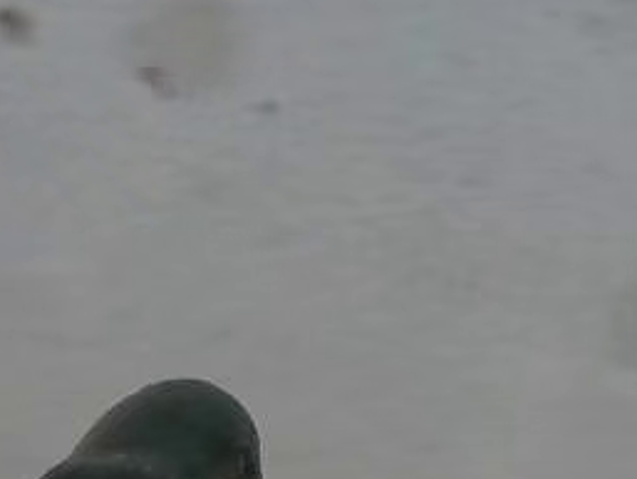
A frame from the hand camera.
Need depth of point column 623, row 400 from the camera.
Approximately 27.6 centimetres.
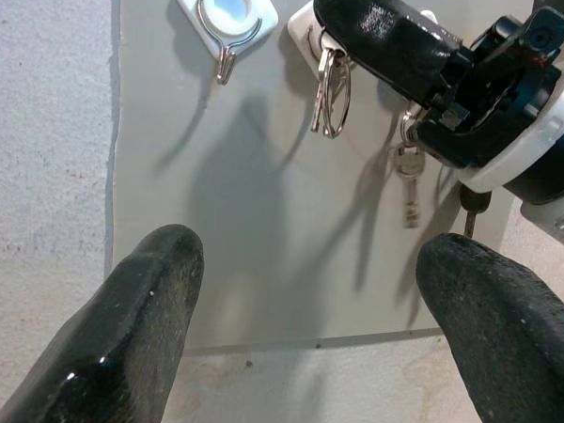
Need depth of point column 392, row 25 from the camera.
Approximately 16.4 centimetres.
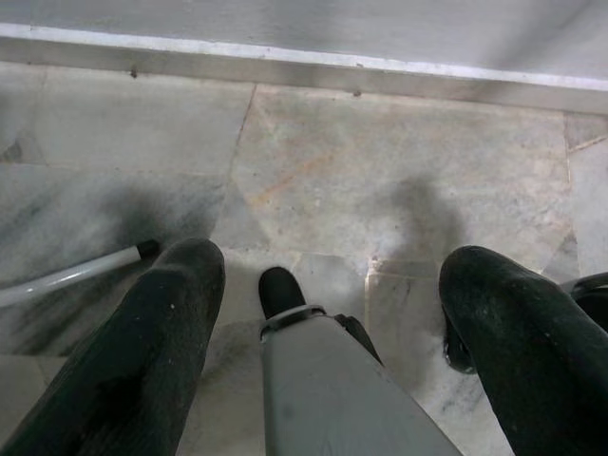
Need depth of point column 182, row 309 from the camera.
Approximately 7.0 centimetres.
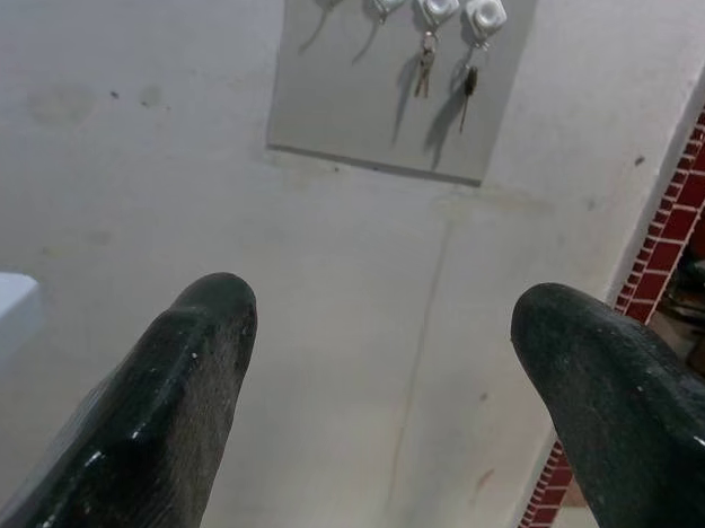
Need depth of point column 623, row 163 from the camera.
Approximately 65.0 centimetres.
